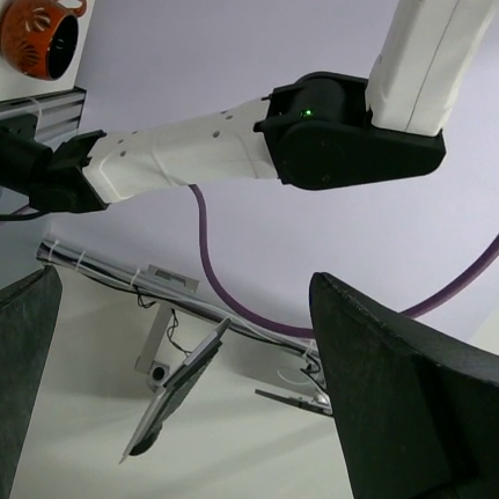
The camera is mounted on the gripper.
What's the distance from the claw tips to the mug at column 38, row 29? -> 0.387m away.
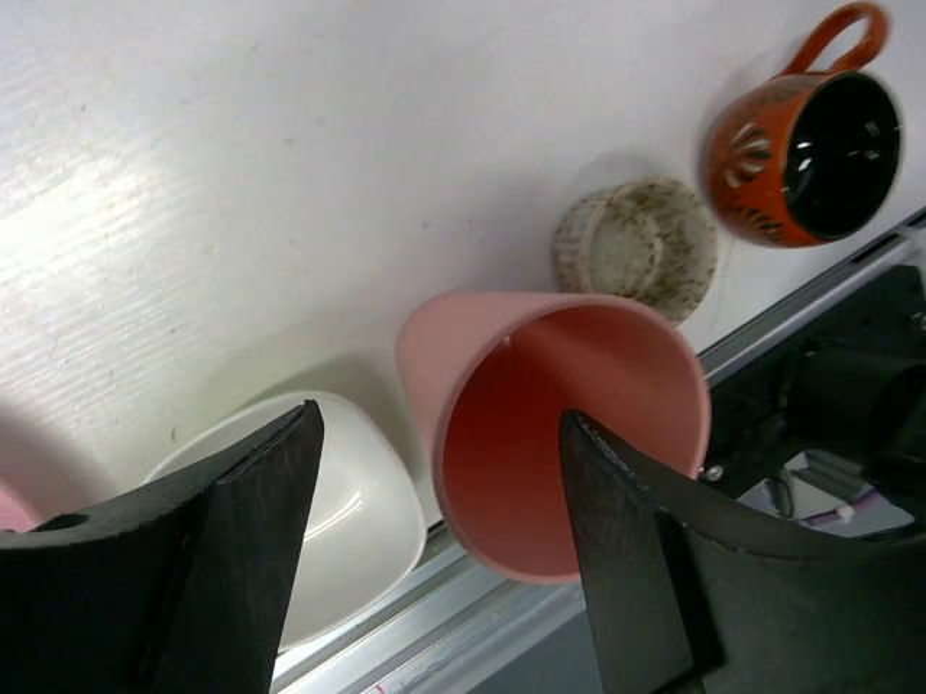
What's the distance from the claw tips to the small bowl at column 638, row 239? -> 0.188m away.
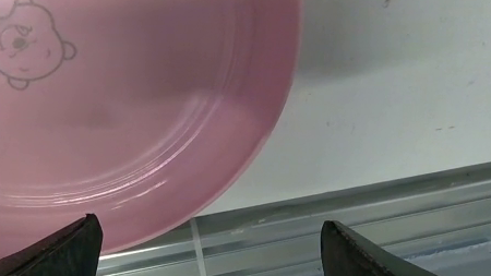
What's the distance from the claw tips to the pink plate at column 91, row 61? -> 0.079m away.
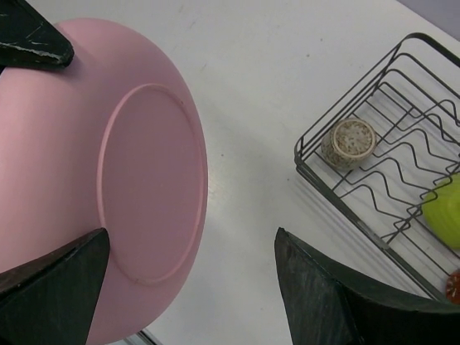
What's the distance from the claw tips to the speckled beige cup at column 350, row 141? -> 0.401m away.
